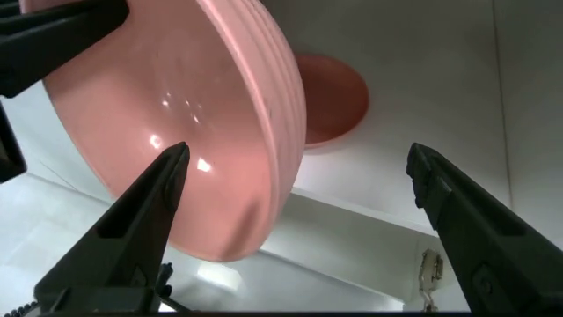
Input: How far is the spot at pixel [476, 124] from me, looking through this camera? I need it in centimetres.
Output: 32.8 centimetres
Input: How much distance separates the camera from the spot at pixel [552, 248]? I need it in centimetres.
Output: 6.9 centimetres
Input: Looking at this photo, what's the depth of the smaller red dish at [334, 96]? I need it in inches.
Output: 14.2 inches
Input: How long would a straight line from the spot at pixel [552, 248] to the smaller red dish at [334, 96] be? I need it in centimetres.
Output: 31.0 centimetres
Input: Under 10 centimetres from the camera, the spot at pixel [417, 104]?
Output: No
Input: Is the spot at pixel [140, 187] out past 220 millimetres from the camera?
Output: No
